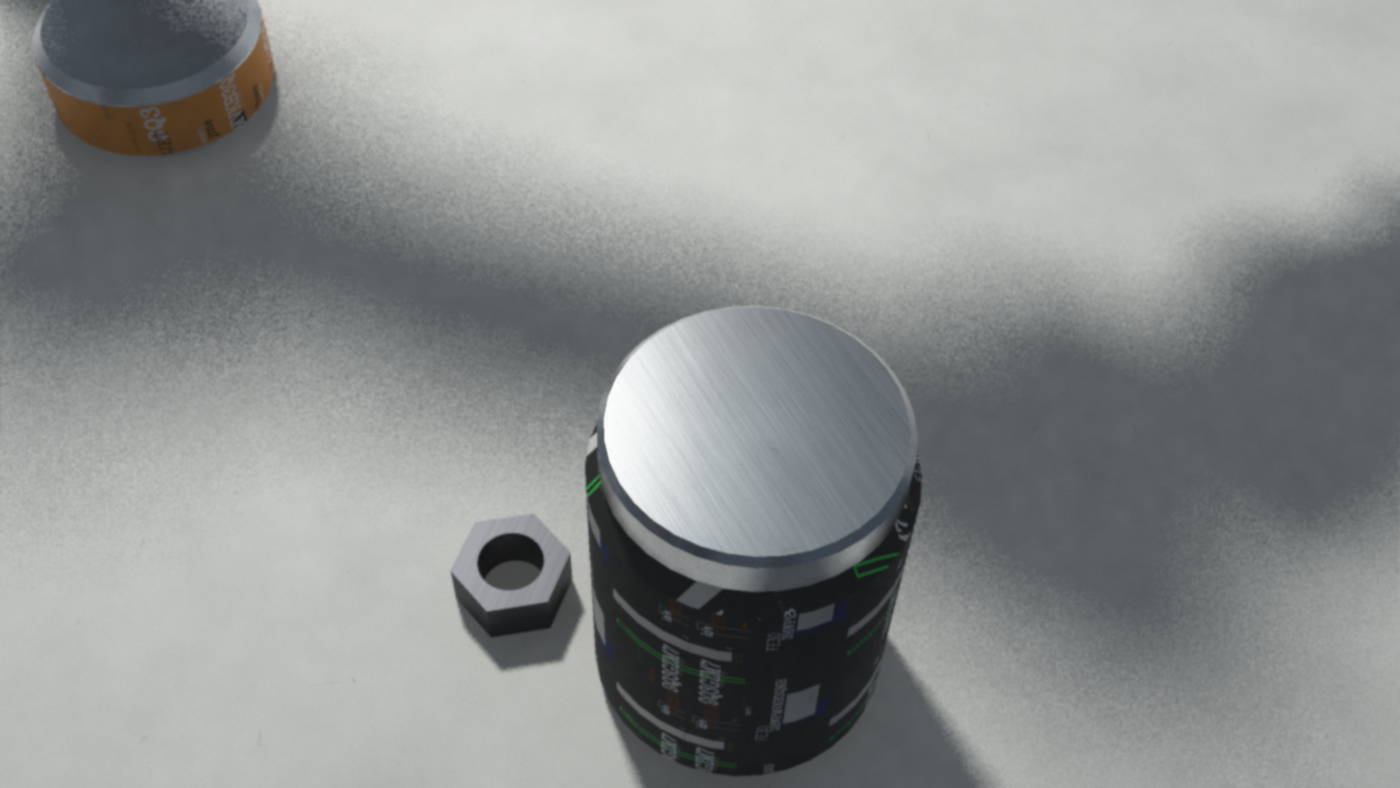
What is the distance between the camera and the surface at (49, 274), in centimetres? No need to be exact. Just the number.
58
Distance of the nut at (508, 547) from the lens, in centimetres? No need to be exact. Just the number.
51
Which is nearer to us in this shot, the can at (154, 71) or the jar at (748, 535)?
jar
what depth is the surface at (1306, 663) at
(Unit: centimetres) No need to be exact. Just the number.
50
Depth to the surface at (885, 662), please. (Unit: centimetres) No need to be exact. Just the number.
50
What's the range from the camera to the surface at (921, 420), in centimetres? No need to be exact. Just the number.
55
The surface at (670, 580) is how far from the camera, in centimetres? No need to be exact. Just the number.
40
Give me the range from the camera to the surface at (1085, 110). (Unit: centimetres) No need to be exact. Just the number.
65
